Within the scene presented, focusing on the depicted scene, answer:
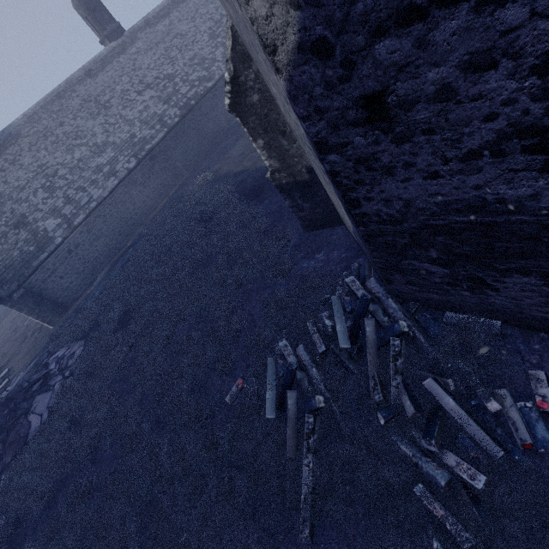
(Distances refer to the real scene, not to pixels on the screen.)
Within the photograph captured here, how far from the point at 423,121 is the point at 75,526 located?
33.0 ft

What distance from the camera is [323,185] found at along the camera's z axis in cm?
651

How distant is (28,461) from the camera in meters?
9.04

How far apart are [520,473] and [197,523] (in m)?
4.93

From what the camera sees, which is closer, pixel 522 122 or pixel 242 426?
pixel 522 122

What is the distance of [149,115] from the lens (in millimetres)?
20078

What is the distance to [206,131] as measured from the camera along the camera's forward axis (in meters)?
21.8

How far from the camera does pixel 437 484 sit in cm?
340

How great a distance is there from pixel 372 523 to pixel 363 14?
557cm

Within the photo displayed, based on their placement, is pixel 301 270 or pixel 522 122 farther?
pixel 301 270

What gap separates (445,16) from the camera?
5.90 feet

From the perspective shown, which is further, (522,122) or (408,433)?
(408,433)

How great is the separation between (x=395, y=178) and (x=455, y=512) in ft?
13.4

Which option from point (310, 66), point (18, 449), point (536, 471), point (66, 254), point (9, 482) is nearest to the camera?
point (310, 66)

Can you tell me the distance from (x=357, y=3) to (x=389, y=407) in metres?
4.70

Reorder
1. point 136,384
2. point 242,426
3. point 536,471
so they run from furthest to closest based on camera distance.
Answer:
point 136,384 > point 242,426 > point 536,471

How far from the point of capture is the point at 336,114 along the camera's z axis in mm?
2811

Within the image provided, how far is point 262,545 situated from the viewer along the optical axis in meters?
4.16

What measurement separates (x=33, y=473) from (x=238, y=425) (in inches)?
320

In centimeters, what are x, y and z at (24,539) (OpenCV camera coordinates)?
(-631, 669, 692)

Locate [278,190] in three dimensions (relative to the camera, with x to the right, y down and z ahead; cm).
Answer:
(11, -231, 750)

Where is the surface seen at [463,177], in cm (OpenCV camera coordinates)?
(182, -94, 264)

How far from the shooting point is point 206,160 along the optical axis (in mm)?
20453
